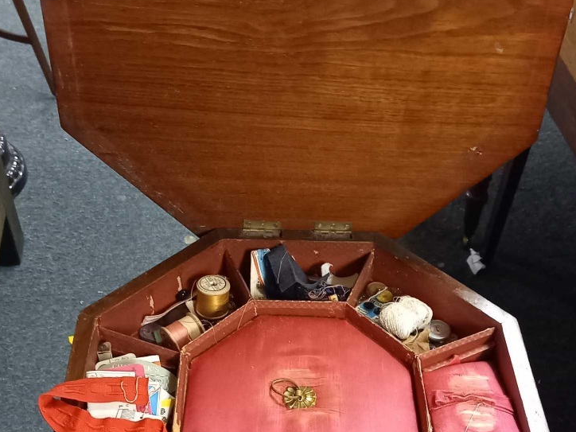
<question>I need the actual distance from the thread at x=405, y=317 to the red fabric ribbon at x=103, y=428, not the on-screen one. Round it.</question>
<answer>30 centimetres</answer>
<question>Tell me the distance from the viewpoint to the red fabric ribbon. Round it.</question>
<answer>92 centimetres</answer>
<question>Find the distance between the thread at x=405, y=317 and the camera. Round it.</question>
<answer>101 centimetres</answer>
